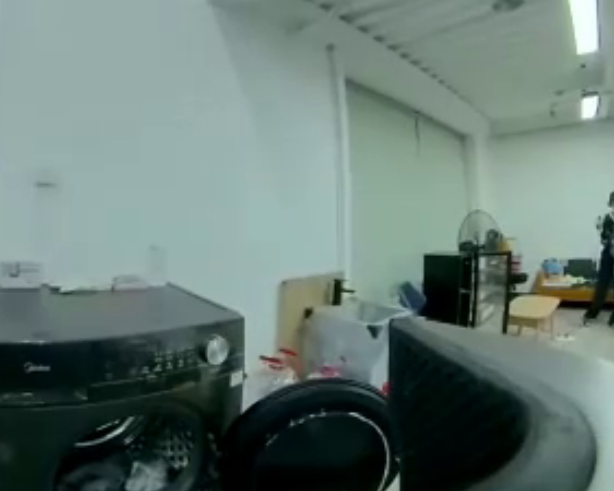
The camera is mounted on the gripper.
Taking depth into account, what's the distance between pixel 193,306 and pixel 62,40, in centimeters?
129.7 centimeters.
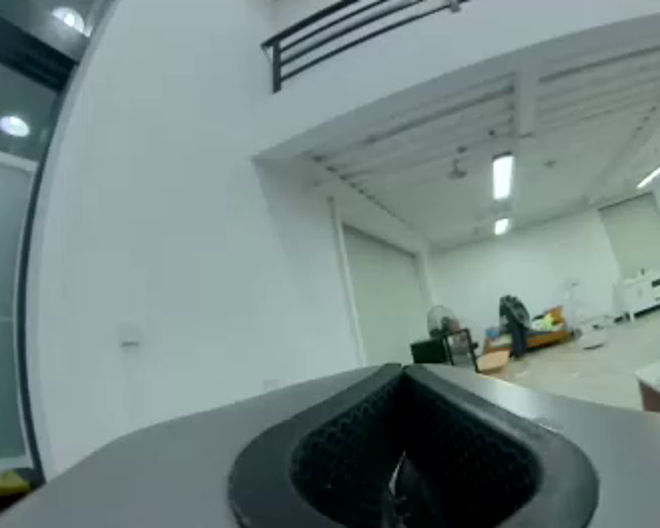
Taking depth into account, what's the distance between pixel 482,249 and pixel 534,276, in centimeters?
129.3 centimeters.
